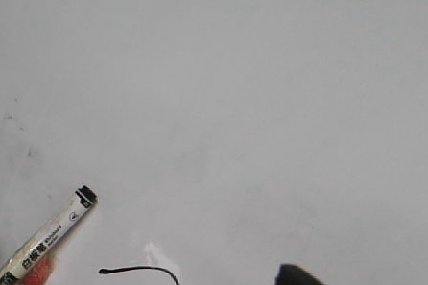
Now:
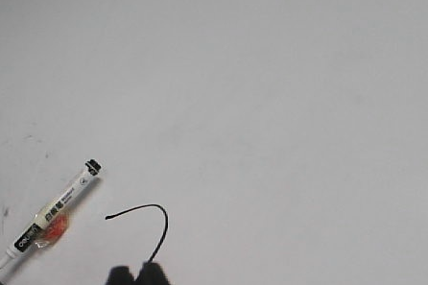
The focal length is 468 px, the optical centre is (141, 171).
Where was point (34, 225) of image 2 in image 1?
[7, 275]
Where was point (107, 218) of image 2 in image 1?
[101, 272]
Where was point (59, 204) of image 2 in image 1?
[42, 247]
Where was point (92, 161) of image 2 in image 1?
[85, 188]
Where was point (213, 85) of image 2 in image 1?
[259, 89]
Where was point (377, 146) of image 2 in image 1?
out of view
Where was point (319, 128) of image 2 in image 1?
[424, 204]
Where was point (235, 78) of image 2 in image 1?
[294, 83]
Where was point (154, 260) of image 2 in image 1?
out of view
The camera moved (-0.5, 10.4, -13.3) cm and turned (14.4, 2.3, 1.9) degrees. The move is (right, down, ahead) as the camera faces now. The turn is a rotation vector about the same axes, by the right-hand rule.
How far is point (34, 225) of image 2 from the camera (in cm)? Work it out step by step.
Same point in image 1: (7, 275)
Lens distortion: small
Corrected for the turn = (7, 275) rotated by (-14.4, -2.3, -1.9) degrees = (-22, 417)
Disparity in y = 417 - 225 = 192 px
Pixels from centre = 417 - 171 = 246 px
Depth = (focal length * move down - pixels from centre * move ahead) / disparity = (468 * 10.4 - 246 * (-13.3)) / 192 = (4867.2 - (-3271.8)) / 192 = 8139 / 192 = 42.4 cm
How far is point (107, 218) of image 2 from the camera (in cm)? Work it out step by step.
Same point in image 1: (101, 272)
Lens distortion: small
Corrected for the turn = (101, 272) rotated by (-14.4, -2.3, -1.9) degrees = (83, 408)
Disparity in y = 408 - 218 = 190 px
Pixels from centre = 408 - 171 = 237 px
Depth = (focal length * move down - pixels from centre * move ahead) / disparity = (468 * 10.4 - 237 * (-13.3)) / 190 = (4867.2 - (-3152.1)) / 190 = 8019.3 / 190 = 42.2 cm
